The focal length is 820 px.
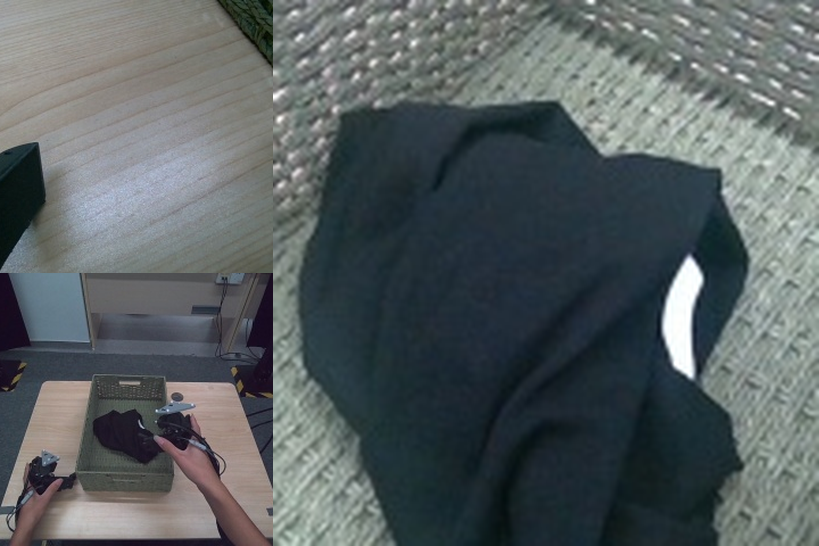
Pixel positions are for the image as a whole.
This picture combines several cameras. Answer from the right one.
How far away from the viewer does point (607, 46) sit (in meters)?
0.424

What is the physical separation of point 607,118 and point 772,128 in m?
0.077

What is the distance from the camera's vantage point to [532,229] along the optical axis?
0.892ft

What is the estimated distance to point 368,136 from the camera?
333 millimetres

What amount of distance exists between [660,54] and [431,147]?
16.0 centimetres

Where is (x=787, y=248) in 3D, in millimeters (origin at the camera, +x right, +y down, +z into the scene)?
(102, -10, 350)

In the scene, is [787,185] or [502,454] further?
[787,185]

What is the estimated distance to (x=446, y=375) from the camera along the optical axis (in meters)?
0.243

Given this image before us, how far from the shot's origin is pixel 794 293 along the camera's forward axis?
338 millimetres

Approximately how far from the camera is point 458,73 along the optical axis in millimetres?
402

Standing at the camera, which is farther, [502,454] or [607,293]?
[607,293]

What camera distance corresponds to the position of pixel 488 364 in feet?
0.793

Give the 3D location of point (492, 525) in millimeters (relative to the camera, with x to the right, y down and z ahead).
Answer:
(-16, 73, 232)

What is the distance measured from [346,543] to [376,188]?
0.134m

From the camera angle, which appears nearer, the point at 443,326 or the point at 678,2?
the point at 443,326

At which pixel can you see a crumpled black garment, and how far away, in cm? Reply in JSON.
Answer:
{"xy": [544, 387], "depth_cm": 24.1}

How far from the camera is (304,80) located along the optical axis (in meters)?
0.313

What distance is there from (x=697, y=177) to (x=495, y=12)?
16.4 centimetres
